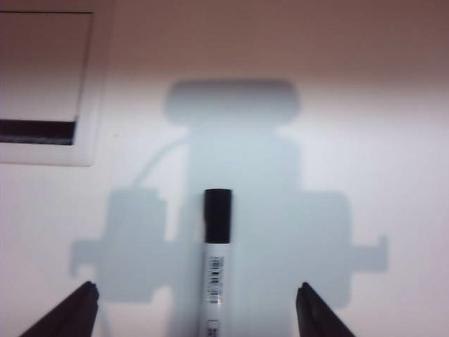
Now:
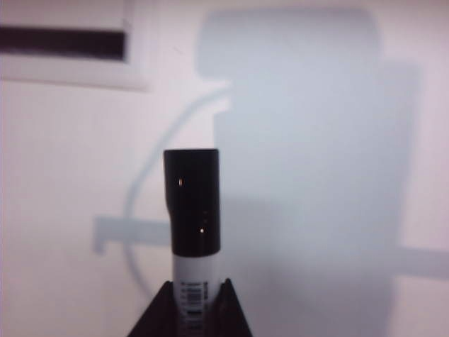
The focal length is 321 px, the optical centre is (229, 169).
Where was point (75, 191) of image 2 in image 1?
[28, 251]
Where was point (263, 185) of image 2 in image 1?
[187, 233]
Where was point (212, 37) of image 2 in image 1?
[143, 125]
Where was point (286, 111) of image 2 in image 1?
[200, 176]
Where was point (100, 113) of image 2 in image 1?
[52, 185]
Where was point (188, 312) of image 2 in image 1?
on the gripper
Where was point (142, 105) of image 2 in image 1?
[88, 176]
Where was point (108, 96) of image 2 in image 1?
[59, 171]
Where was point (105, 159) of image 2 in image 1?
[56, 222]
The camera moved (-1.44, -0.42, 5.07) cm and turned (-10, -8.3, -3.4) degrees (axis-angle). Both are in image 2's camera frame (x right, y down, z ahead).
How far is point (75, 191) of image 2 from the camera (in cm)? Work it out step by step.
In image 1: (28, 251)
Lens distortion: small
Corrected for the turn = (28, 251) rotated by (10, 8.3, 3.4) degrees = (89, 180)
Disparity in x = 89 - 75 = 14 px
Pixels from centre = 89 - 229 = -140 px
Depth = (focal length * move right - pixels from centre * move ahead) / disparity = (321 * (-1.44) - (-140) * 5.07) / 14 = (-462.24 - (-709.8)) / 14 = 247.56 / 14 = 17.7 cm
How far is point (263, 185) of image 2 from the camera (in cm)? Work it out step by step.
In image 1: (187, 233)
Lens distortion: small
Corrected for the turn = (187, 233) rotated by (10, 8.3, 3.4) degrees = (232, 175)
Disparity in x = 232 - 263 = -31 px
Pixels from centre = 232 - 229 = 3 px
Depth = (focal length * move right - pixels from centre * move ahead) / disparity = (321 * (-1.44) - 3 * 5.07) / (-31) = (-462.24 - 15.21) / (-31) = -477.45 / (-31) = 15.4 cm
